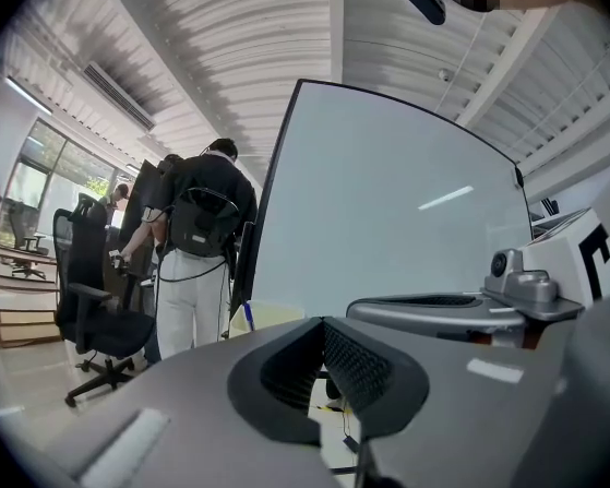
1. So how far away from us is the point at (x=405, y=240) in this picture?
A) 35.5 centimeters
B) 52.9 centimeters
A
2. So how far away from us is the point at (x=270, y=173) in this picture?
A) 38.8 centimeters
B) 59.9 centimeters
A
3. So how far away from us is the point at (x=353, y=244) in this picture?
A) 35.6 centimeters
B) 23.7 centimeters
A
4. So how far away from us is the point at (x=466, y=263) in this picture?
A) 50.9 centimeters
B) 23.0 centimeters
C) 34.2 centimeters
C
5. So how far away from us is the point at (x=342, y=143) in this picture?
A) 84.1 centimeters
B) 40.0 centimeters
C) 19.0 centimeters
D) 177.1 centimeters
B
6. So how far away from us is the point at (x=409, y=320) in this picture?
A) 7.2 centimeters
B) 76.5 centimeters
C) 34.8 centimeters
D) 15.8 centimeters
A
